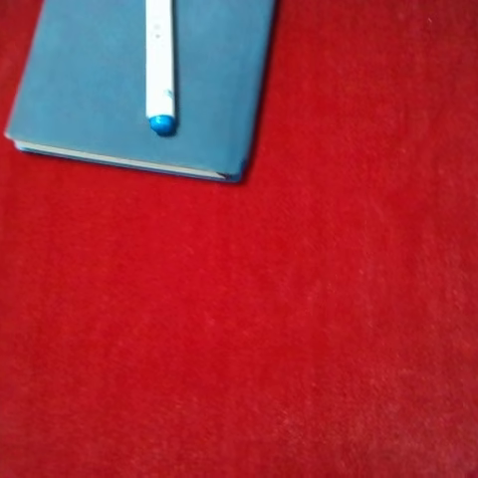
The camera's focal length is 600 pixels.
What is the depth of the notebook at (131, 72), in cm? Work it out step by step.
True span ≈ 15.2 cm
Edge pixels: (29, 57), (261, 93)
Span in pixels = √((261 − 29)² + (93 − 57)²) = 235 px
Depth = focal length × true span / span in pixels = 600 × 15.2 / 235 = 38.8 cm
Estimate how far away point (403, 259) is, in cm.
38.0
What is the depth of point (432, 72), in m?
0.416
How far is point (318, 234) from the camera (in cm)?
38.3
